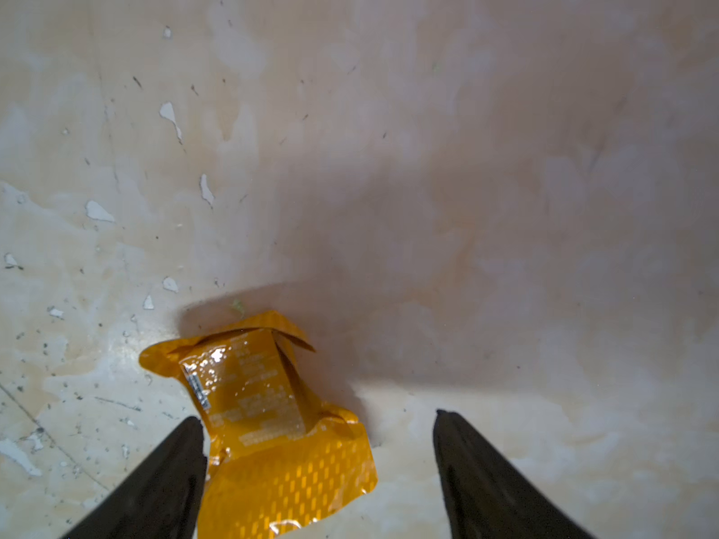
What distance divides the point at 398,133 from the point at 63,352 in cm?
15.8

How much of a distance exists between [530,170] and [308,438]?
0.131 m

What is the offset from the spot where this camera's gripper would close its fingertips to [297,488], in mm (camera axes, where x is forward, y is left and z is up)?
(18, 12, -29)

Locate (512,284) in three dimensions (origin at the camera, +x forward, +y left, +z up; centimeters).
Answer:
(13.6, -6.3, -0.6)

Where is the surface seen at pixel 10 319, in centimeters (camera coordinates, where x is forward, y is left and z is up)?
(10.4, 14.0, -1.9)

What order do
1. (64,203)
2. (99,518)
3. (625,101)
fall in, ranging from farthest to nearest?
(625,101), (64,203), (99,518)

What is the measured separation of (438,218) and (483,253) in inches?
0.94

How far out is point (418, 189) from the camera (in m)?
0.121

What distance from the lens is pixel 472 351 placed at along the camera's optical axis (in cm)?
13.9

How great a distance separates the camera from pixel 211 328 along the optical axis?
11.9 centimetres

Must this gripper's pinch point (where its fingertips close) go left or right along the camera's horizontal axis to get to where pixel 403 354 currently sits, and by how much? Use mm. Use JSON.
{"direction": "right", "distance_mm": 30}

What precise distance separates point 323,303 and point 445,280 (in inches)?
2.01

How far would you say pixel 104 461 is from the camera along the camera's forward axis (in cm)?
12.2

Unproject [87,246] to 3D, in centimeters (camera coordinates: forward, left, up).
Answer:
(10.4, 10.6, 0.8)

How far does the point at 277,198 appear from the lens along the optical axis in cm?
11.3

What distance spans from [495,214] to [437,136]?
38 millimetres

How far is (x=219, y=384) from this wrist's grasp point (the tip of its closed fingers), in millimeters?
40

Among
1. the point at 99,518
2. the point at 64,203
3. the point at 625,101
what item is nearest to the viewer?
the point at 99,518

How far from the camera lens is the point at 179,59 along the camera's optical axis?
0.098 meters

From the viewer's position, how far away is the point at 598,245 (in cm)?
13.9

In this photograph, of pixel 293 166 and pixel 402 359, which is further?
pixel 402 359

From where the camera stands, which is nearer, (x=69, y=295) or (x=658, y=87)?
(x=69, y=295)

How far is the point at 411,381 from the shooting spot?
0.137 metres

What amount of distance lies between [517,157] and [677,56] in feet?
0.221

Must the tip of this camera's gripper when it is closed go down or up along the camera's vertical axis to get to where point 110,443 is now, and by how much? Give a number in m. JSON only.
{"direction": "down", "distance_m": 0.023}

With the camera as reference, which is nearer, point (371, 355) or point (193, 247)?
point (193, 247)

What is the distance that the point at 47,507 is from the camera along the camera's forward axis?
12.1 cm
